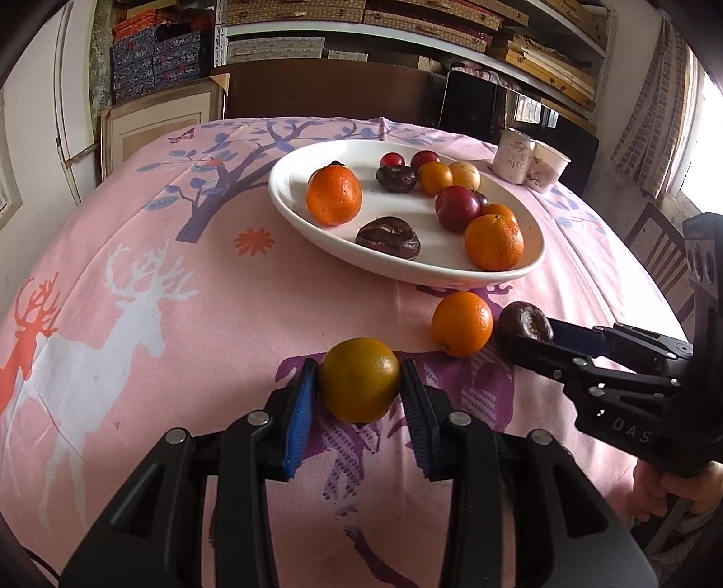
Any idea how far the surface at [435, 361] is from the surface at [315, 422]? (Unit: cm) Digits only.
7.6
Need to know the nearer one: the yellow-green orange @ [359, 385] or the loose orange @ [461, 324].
yellow-green orange
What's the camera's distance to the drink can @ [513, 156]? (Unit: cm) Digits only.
36.3
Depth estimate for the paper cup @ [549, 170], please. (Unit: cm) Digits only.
35.5
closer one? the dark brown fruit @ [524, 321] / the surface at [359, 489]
surface at [359, 489]
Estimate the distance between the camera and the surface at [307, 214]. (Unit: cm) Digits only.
21.7
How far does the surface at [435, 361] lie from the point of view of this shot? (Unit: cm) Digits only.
15.4
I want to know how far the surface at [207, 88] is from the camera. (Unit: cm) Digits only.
72.3
